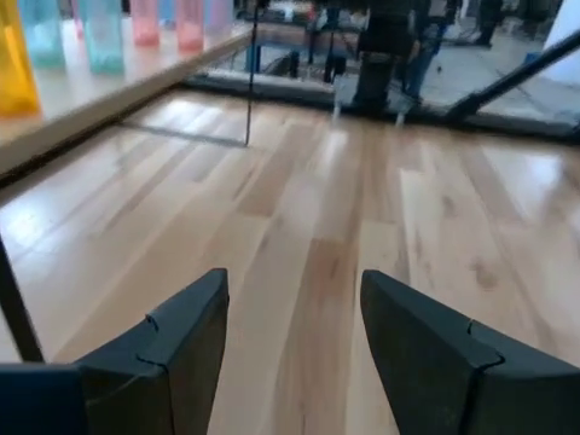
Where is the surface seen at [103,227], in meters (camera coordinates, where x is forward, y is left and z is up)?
(0.342, 0.168, -0.009)

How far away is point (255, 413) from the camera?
214 mm

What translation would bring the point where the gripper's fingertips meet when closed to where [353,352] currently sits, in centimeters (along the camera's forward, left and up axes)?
(14.8, -3.8, -6.8)

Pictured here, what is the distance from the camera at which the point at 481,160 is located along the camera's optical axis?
571mm

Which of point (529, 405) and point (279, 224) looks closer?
point (529, 405)

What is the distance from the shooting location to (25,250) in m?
0.303

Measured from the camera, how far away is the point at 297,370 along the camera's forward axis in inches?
9.47

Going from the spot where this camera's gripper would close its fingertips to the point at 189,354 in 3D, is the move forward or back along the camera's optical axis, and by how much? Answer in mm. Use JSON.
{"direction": "back", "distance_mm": 44}

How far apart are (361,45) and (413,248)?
0.401 metres

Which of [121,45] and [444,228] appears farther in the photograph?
[444,228]

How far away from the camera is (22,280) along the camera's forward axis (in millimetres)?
275

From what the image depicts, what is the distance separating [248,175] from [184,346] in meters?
0.403

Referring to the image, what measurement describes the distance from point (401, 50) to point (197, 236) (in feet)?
1.520

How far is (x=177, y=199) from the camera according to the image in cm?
39.4

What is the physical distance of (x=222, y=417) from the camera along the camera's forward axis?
20.9 centimetres

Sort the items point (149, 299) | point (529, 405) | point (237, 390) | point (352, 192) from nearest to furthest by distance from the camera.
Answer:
point (529, 405)
point (237, 390)
point (149, 299)
point (352, 192)

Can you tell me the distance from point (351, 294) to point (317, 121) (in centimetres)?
40.3

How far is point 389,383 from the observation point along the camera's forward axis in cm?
9.0

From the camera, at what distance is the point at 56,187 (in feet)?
1.277

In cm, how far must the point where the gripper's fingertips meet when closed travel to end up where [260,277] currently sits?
20.3

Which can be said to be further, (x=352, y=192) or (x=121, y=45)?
(x=352, y=192)

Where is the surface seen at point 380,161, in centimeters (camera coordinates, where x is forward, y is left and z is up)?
(53.2, -11.9, 7.5)

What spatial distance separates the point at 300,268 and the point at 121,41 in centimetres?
21.0

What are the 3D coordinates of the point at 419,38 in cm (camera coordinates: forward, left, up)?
(60.7, -19.6, 27.3)

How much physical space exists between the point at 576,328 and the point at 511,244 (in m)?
0.105

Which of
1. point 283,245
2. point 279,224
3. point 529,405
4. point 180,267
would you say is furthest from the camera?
point 279,224

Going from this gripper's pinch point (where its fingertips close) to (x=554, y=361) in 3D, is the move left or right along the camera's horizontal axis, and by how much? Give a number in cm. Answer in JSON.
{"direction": "right", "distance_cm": 3.8}
